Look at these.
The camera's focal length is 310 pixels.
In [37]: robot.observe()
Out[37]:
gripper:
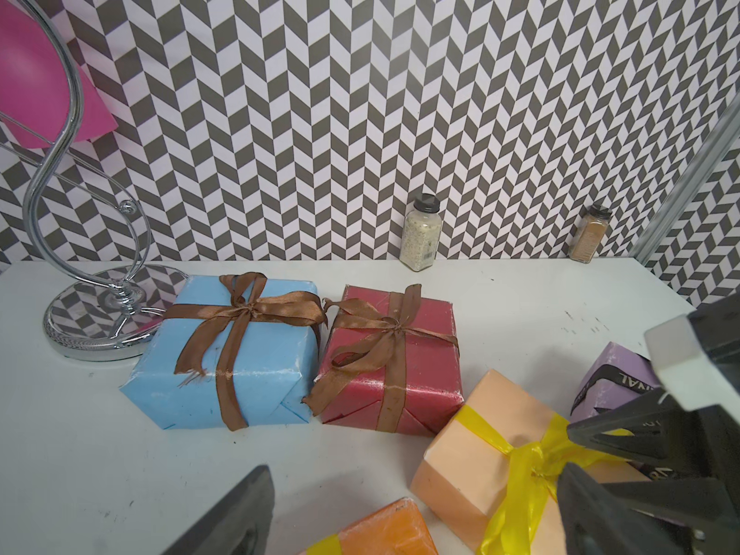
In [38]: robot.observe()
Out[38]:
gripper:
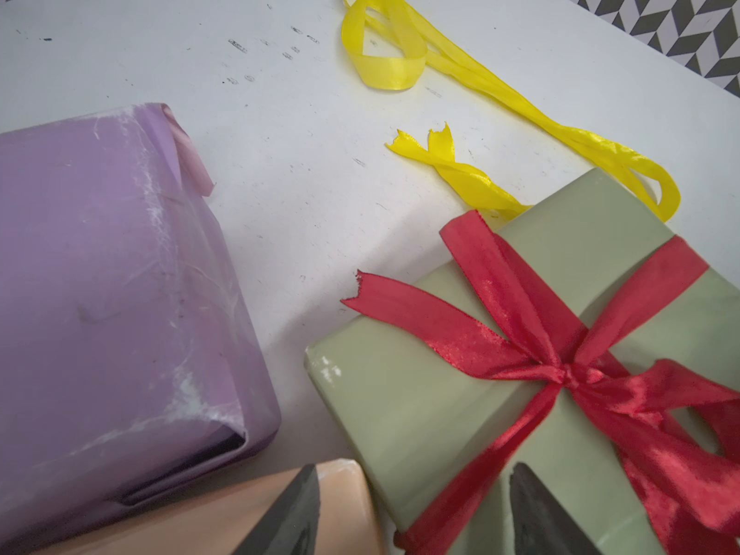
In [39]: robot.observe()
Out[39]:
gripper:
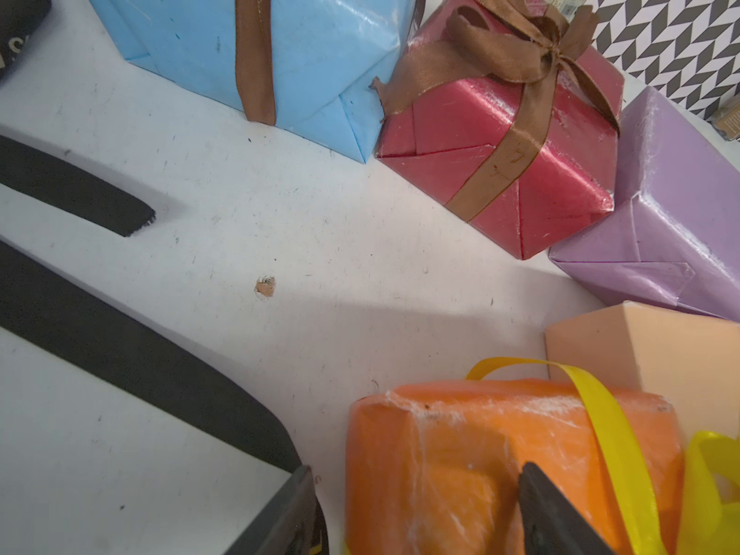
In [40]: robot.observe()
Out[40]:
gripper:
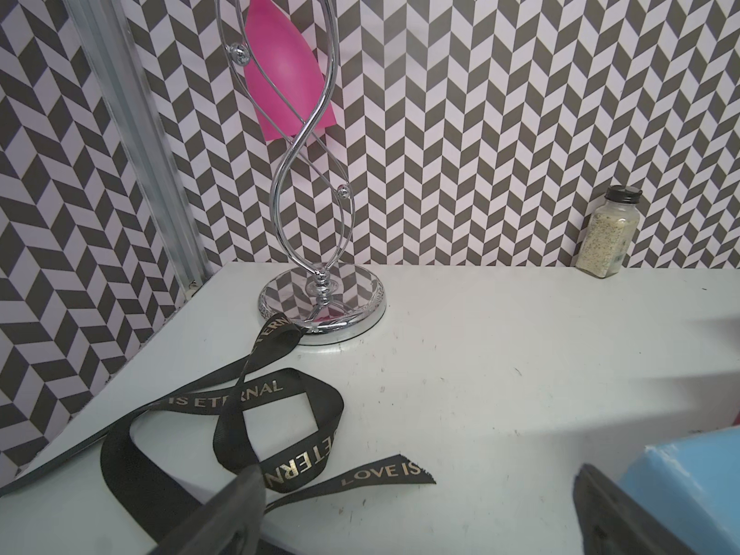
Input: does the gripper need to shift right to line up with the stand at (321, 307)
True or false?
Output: false
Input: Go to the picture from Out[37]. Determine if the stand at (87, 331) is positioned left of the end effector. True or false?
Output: true
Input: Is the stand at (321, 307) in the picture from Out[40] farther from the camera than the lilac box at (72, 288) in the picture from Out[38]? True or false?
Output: true
